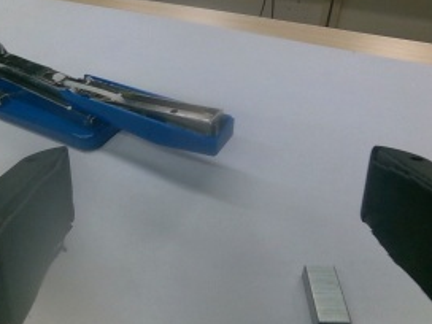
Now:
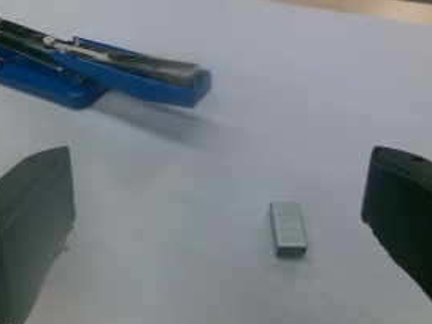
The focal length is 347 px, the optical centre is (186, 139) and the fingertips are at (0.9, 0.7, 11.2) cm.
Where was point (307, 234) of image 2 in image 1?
[348, 304]
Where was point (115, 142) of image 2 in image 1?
[128, 189]
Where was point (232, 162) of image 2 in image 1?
[258, 217]
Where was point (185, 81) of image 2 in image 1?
[206, 127]
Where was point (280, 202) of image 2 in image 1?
[315, 267]
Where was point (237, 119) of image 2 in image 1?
[260, 167]
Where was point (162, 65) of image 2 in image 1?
[181, 109]
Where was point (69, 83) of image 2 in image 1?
[78, 123]
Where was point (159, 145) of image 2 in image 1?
[177, 194]
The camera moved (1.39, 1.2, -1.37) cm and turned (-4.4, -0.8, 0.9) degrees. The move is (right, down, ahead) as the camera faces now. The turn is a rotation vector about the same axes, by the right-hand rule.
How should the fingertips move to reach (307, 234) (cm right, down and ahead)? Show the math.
Same point in image 1: (348, 304)
Lens distortion: small
With the camera's turn undone = (348, 304) rotated by (4.4, 0.8, -0.9) degrees = (351, 271)
Parallax in x = 351 − 307 = 44 px
Pixels from centre = 351 − 186 = 165 px
Depth = (focal length × move right − pixels from centre × move ahead) / parallax = (347 × 1.39 − 165 × (-1.37)) / 44 = (482.33 − (-226.05)) / 44 = 708.38 / 44 = 16.1 cm
Right of the camera = (x − centre x) × depth / focal length = (307 − 186) × 16.1 / 347 = 5.6 cm
Down from the camera = (y − centre y) × depth / focal length = (234 − 139) × 16.1 / 347 = 4.4 cm
From the fingertips = (right, down, depth) − fingertips = (5.6, 4.4, 16.1) − (0.9, 0.7, 11.2) = (4.7, 3.7, 4.9) cm
Is that point where the fingertips would close? no
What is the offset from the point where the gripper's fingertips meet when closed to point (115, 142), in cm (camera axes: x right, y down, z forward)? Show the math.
Same point in image 1: (128, 189)
Lens distortion: small
With the camera's turn undone = (128, 189) rotated by (4.4, 0.8, -0.9) degrees = (134, 163)
Parallax in y = 163 − 142 = 21 px
Pixels from centre = 163 − 139 = 24 px
Depth = (focal length × move down − pixels from centre × move ahead) / parallax = (347 × 1.2 − 24 × (-1.37)) / 21 = (416.4 − (-32.88)) / 21 = 449.28 / 21 = 21.4 cm
Right of the camera = (x − centre x) × depth / focal length = (115 − 186) × 21.4 / 347 = -4.4 cm
Down from the camera = (y − centre y) × depth / focal length = (142 − 139) × 21.4 / 347 = 0.2 cm
From the fingertips = (right, down, depth) − fingertips = (-4.4, 0.2, 21.4) − (0.9, 0.7, 11.2) = (-5.3, -0.5, 10.2) cm
Is that point where the fingertips would close? no
